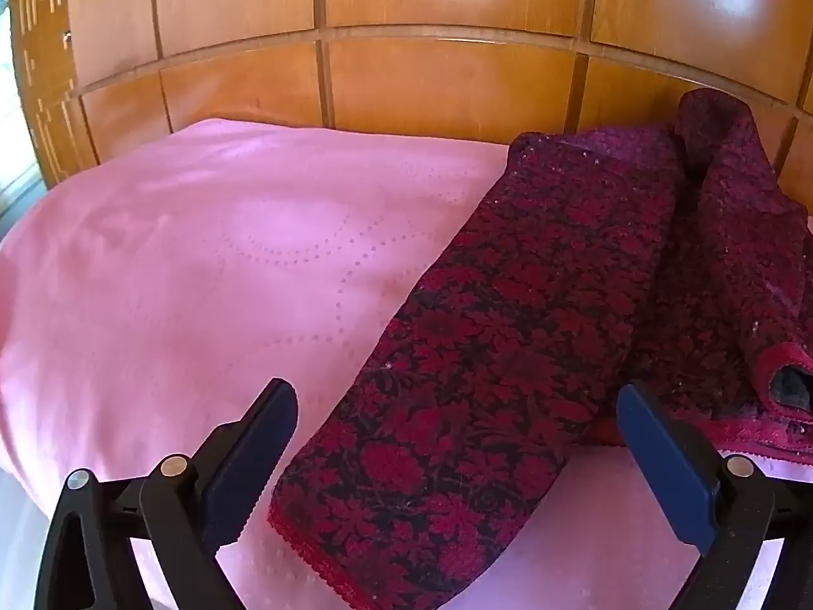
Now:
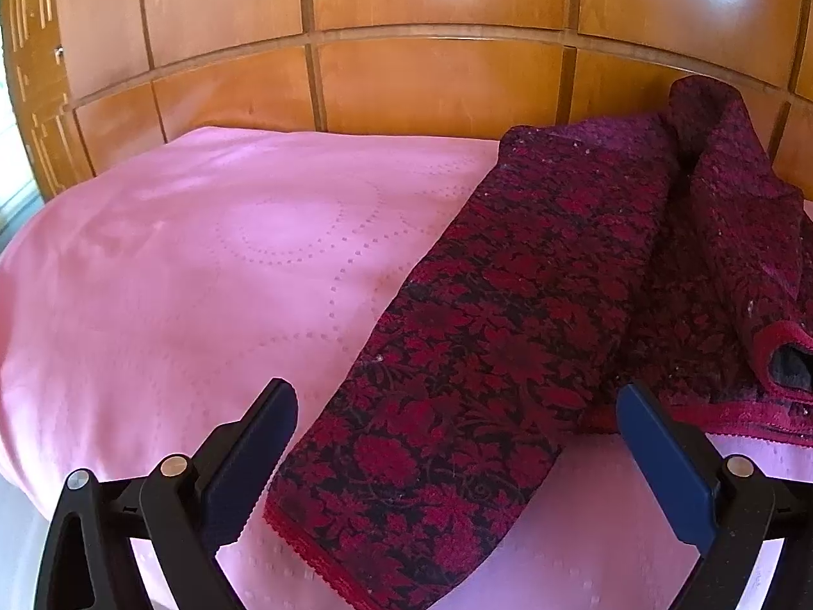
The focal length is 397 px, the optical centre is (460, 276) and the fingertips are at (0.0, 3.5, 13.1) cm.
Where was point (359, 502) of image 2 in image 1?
[365, 509]
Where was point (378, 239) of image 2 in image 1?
[386, 243]
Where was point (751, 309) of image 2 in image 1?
[756, 330]
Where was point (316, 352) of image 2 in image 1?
[321, 355]
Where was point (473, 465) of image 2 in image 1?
[480, 475]
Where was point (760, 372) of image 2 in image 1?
[761, 390]
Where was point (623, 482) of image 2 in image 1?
[623, 493]
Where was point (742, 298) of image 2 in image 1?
[747, 318]
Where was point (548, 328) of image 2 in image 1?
[556, 340]
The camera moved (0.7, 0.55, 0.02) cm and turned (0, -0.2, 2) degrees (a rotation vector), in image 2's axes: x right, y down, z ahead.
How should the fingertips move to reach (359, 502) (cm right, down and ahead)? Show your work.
Same point in image 1: (365, 509)
Lens distortion: too large to triangulate
Estimated depth ≈ 14.9 cm
Right of the camera ≈ -4.4 cm
Down from the camera ≈ 9.9 cm
From the fingertips = (right, down, depth) − fingertips = (-4.4, 9.9, 14.9) − (0.0, 3.5, 13.1) = (-4.4, 6.4, 1.8) cm
Between the fingers? no
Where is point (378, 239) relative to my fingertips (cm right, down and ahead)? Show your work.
Same point in image 1: (386, 243)
Lens distortion: small
Corrected for the turn = (386, 243) rotated by (0, 0.2, -2) degrees = (386, 246)
Parallax in x = 386 − 378 = 8 px, too small to triangulate
Estimated depth ≈ 33.7 cm
Right of the camera = (x − centre x) × depth / focal length = (378 − 460) × 33.7 / 397 = -7.0 cm
Down from the camera = (y − centre y) × depth / focal length = (239 − 276) × 33.7 / 397 = -3.1 cm
From the fingertips = (right, down, depth) − fingertips = (-7.0, -3.1, 33.7) − (0.0, 3.5, 13.1) = (-7.0, -6.6, 20.6) cm
Between the fingers? no
